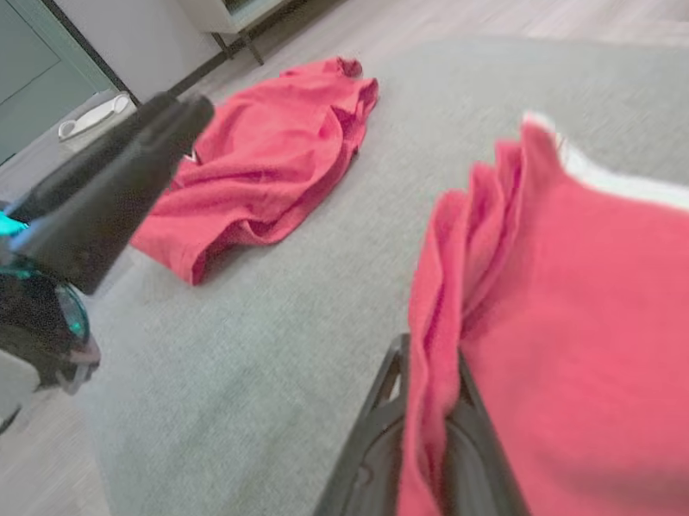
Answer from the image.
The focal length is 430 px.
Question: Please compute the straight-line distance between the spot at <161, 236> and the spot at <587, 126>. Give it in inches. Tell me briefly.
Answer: The spot at <161, 236> and the spot at <587, 126> sit about 11.7 inches from each other.

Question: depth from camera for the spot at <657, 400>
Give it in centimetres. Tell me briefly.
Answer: The estimated depth of the spot at <657, 400> from the camera is 11.9 centimetres.

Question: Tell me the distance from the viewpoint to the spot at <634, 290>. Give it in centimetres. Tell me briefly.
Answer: The z-distance from the camera to the spot at <634, 290> is 14.5 centimetres.

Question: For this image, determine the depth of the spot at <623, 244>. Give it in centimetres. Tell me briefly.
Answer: From where the picture was taken, the spot at <623, 244> is about 15.7 centimetres away.

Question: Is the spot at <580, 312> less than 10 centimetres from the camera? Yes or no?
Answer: no

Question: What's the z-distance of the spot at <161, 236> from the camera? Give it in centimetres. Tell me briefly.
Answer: From the viewpoint of this photo, the spot at <161, 236> is 33.3 centimetres away.

